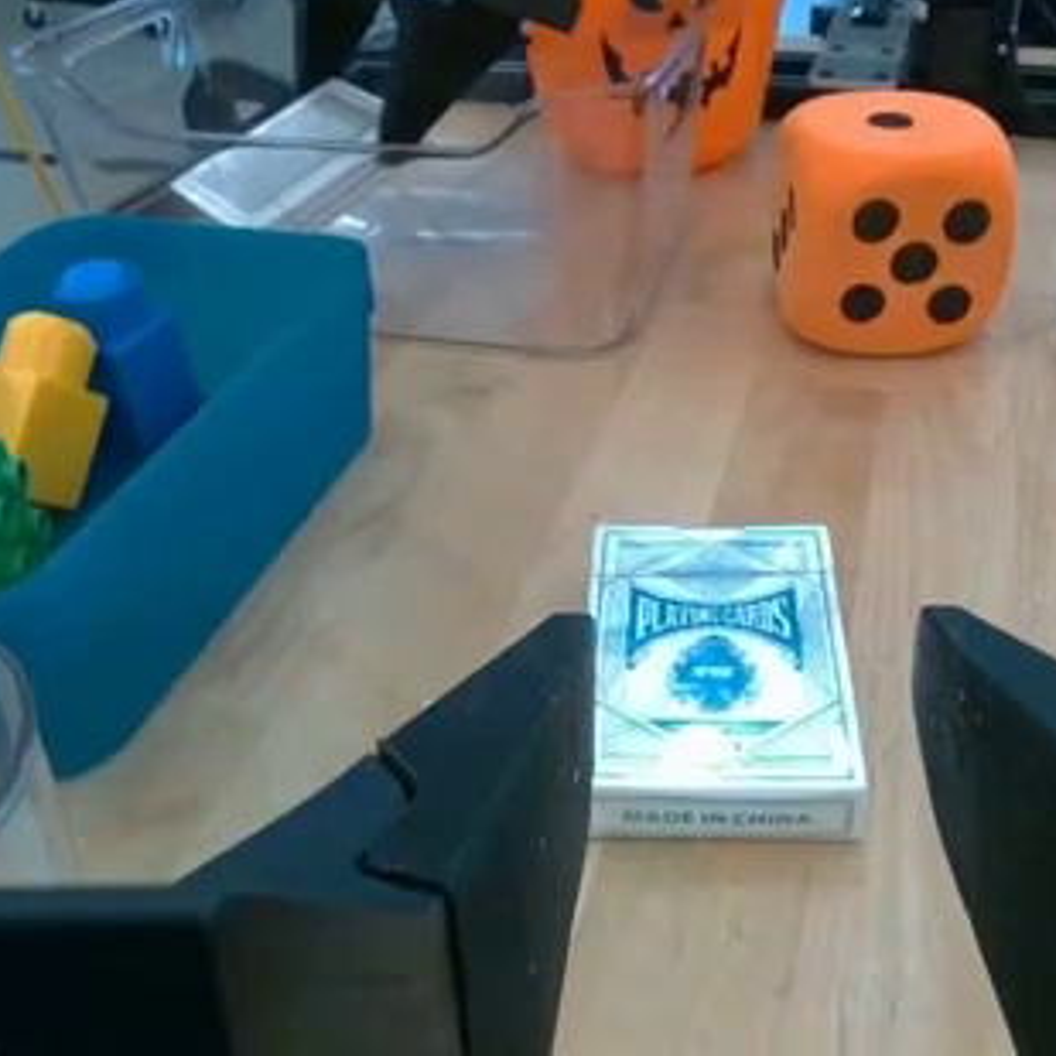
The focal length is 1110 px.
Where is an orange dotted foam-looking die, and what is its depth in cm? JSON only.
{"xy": [897, 172], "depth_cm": 38.1}
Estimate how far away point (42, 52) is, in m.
0.420
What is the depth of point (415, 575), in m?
0.328
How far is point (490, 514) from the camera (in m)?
0.352
